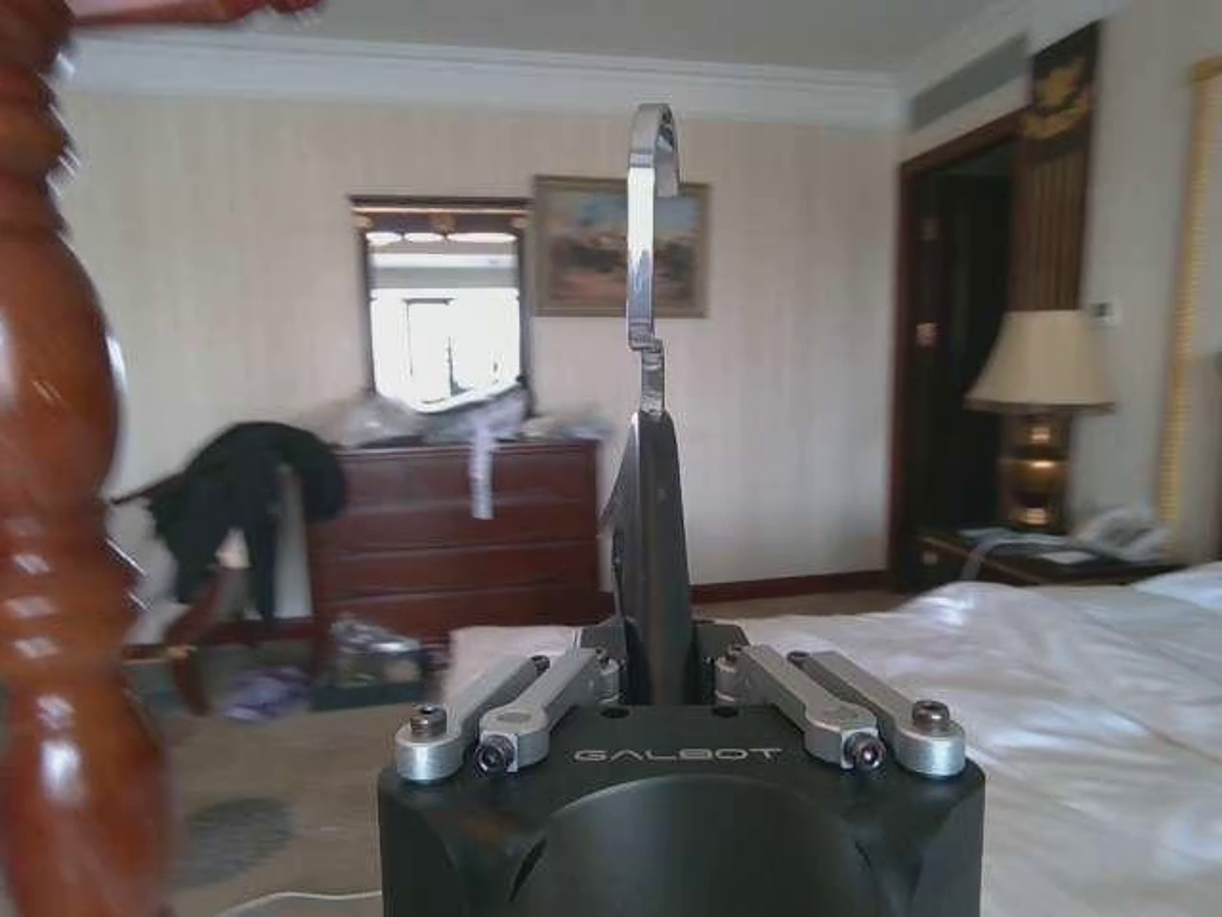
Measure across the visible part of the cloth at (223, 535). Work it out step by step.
True size ≈ 69.9 cm
Opposite edges: (181, 601), (293, 428)
Size in pixels = sqrt((293 - 181)^2 + (601 - 428)^2) = 206 px
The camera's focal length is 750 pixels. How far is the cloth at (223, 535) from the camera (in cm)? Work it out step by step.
Distance = focal length * true size / size in pixels = 750 * 69.9 / 206 = 254.5 cm
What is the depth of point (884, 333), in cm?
379.6
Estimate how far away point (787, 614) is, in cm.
363.6
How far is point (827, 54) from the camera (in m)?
3.36
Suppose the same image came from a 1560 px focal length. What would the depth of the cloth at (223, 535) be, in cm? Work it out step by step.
Distance = focal length * true size / size in pixels = 1560 * 69.9 / 206 = 529.3 cm
